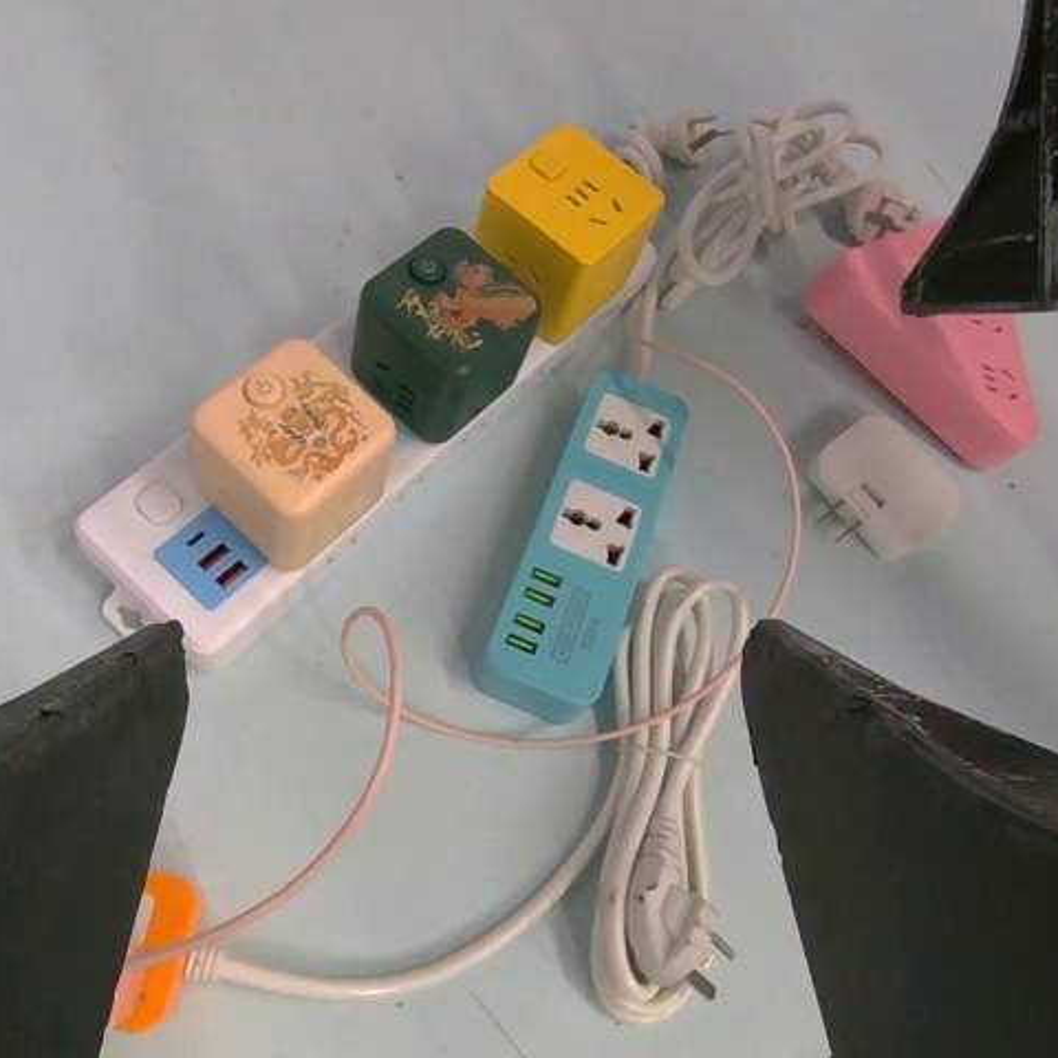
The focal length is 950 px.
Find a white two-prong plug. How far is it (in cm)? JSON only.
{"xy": [675, 942], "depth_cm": 33.0}
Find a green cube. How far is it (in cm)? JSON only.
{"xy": [448, 318], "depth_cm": 36.2}
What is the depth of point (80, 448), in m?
0.41
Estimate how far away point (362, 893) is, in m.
0.35
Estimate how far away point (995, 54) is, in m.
0.65
